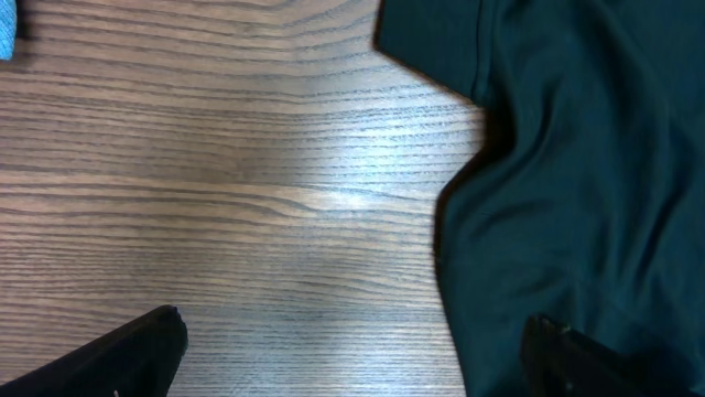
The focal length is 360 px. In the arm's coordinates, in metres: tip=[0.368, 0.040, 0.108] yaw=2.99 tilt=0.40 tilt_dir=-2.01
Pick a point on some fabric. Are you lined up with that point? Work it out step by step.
Fabric: at (571, 225)
Where the gripper would land: (328, 242)
Error right in the image: about 0.154 m
Error up in the image: about 0.008 m
Image right, in the arm's axes = (cos(yaw), sin(yaw)) = (cos(2.99), sin(2.99)) = (-0.989, 0.151)
Image up, in the arm's axes = (-sin(yaw), cos(yaw)) = (-0.151, -0.989)
Move = error right * image right + error up * image up = 0.154 * (-0.989, 0.151) + 0.008 * (-0.151, -0.989) = (-0.154, 0.015) m
New position = tip + move = (0.368, 0.040) + (-0.154, 0.015) = (0.214, 0.055) m
Distance to move = sqrt((-0.154)^2 + 0.015^2) = 0.155 m
Lined up (within 0.02 m)? 0.155 >= 0.02, so no
